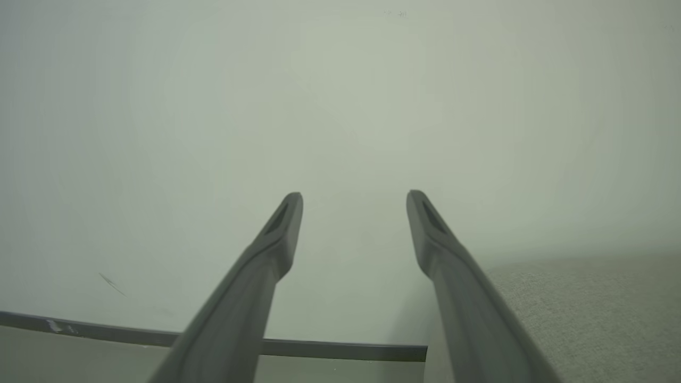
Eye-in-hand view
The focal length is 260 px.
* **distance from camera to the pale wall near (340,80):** 29.2 centimeters.
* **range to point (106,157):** 35.2 centimeters.
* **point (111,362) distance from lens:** 49.1 centimeters.
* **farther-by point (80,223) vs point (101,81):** 10.0 centimeters.
